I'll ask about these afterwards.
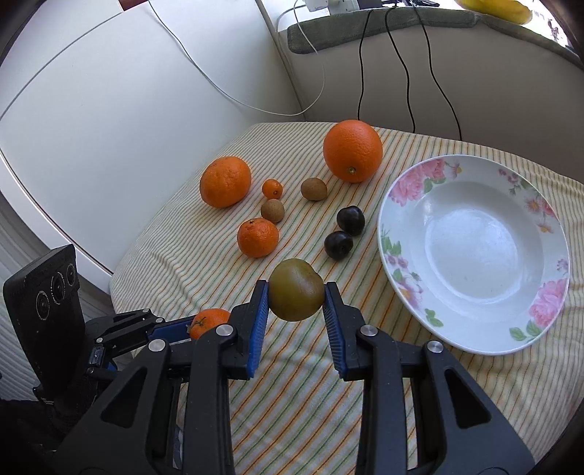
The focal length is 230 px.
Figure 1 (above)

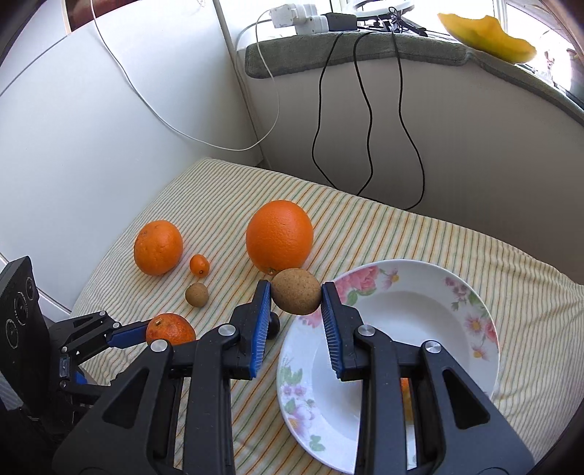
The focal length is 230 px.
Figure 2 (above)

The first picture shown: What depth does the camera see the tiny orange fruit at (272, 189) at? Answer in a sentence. The tiny orange fruit at (272, 189) lies at roughly 25.3 cm from the camera.
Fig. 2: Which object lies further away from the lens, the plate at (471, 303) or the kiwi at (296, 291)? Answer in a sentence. Between the plate at (471, 303) and the kiwi at (296, 291), the more distant from the lens is the plate.
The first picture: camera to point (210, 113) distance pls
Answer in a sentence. The depth of point (210, 113) is 38.2 cm.
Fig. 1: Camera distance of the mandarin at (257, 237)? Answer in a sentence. The camera's distance to the mandarin at (257, 237) comes out to 19.1 cm.
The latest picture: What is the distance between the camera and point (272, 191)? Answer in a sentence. From the lens, point (272, 191) is about 30.3 cm away.
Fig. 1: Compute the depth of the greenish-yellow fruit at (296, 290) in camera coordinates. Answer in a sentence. The distance between the lens and the greenish-yellow fruit at (296, 290) is 10.3 cm.
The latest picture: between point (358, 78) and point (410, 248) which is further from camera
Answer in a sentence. Comparing how far point (358, 78) and point (410, 248) are from the camera, the farther is point (358, 78).
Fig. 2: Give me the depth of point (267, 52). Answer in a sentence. The distance between the lens and point (267, 52) is 32.6 cm.
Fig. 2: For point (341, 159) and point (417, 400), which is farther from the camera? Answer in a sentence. Of the two, point (341, 159) and point (417, 400), the farther is point (341, 159).
